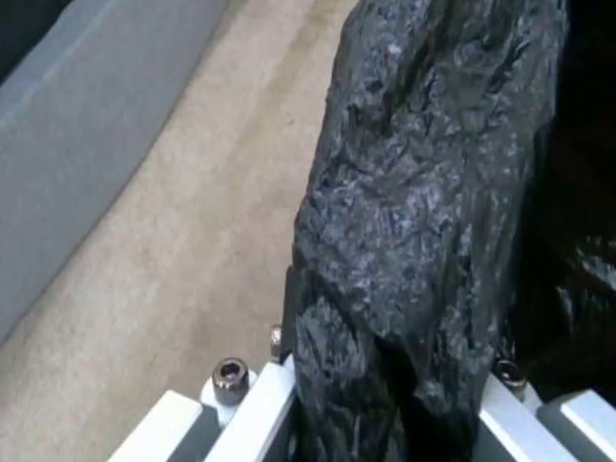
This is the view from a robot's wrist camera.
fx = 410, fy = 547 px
Depth reading at the spot at pixel (69, 350)? Reply in plain English.
Answer:
Approximately 0.503 meters.
Judging from the image, how far is the spot at pixel (54, 150) from the spot at pixel (266, 203)? Reply in plain English.
Answer:
0.265 meters or so.
From the camera's point of view, which is nearer: the spot at pixel (207, 77) or the spot at pixel (266, 203)? Reply in plain English.
Answer:
The spot at pixel (266, 203) is in front.
What depth does the camera see the spot at pixel (229, 117) at? Reply in plain English.
Answer:
Its depth is about 0.653 meters.
